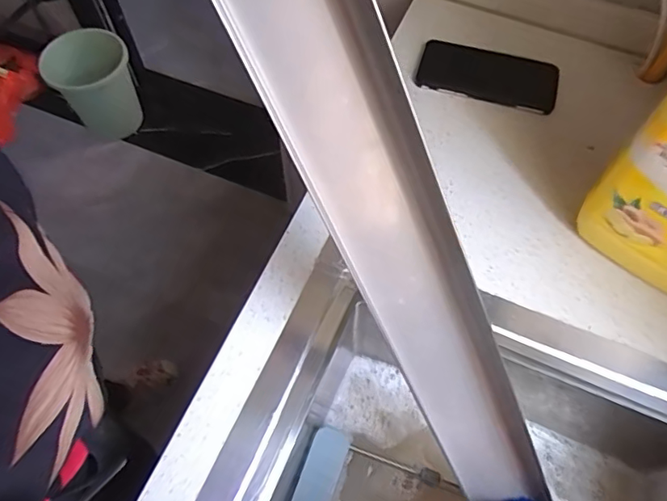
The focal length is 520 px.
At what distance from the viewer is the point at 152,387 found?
1.200 meters

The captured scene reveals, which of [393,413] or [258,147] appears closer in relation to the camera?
[393,413]

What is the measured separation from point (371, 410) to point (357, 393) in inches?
0.98

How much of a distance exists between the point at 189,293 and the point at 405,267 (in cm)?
113.0

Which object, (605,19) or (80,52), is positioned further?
(80,52)

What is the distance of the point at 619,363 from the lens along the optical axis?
0.477 metres

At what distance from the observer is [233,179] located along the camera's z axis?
1502 mm

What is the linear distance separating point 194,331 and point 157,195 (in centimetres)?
43.9

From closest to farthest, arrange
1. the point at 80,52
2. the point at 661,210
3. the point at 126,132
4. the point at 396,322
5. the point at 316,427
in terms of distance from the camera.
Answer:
the point at 396,322, the point at 661,210, the point at 316,427, the point at 80,52, the point at 126,132

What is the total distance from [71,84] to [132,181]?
0.975 feet

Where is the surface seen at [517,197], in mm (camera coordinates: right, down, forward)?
(199, -57, 563)

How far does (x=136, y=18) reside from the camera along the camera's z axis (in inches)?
69.01

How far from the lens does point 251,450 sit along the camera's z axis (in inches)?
26.60

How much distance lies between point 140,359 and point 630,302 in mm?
1078

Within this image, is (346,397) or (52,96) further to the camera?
(52,96)

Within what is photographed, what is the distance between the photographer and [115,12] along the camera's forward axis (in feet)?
4.681

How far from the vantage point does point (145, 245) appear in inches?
56.74

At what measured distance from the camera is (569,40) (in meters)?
0.674

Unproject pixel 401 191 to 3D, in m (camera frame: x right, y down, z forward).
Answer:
(0.041, -0.035, 0.314)

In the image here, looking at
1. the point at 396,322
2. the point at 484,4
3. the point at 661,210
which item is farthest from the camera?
the point at 484,4

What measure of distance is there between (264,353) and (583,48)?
0.558 metres

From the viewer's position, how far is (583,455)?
581 mm

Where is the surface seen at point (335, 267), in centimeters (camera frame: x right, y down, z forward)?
(0.2, 1.7, 51.6)
